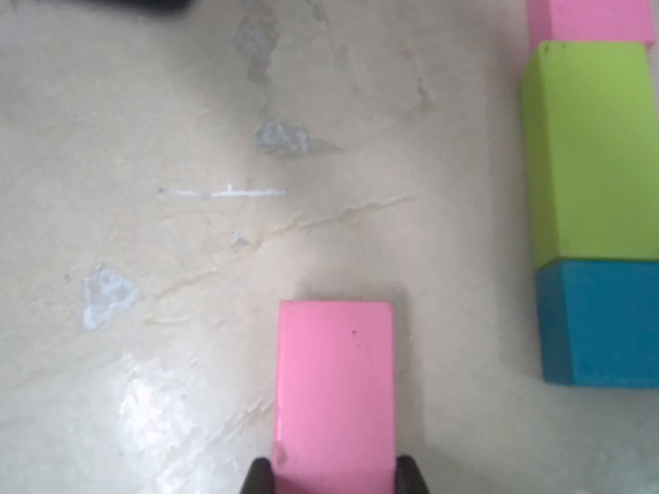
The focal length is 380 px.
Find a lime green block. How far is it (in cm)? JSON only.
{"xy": [598, 173], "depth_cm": 10.0}
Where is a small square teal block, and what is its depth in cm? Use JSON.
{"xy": [617, 310], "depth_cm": 9.1}
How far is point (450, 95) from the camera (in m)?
0.124
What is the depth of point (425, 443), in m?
0.101
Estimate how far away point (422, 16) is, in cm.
13.2
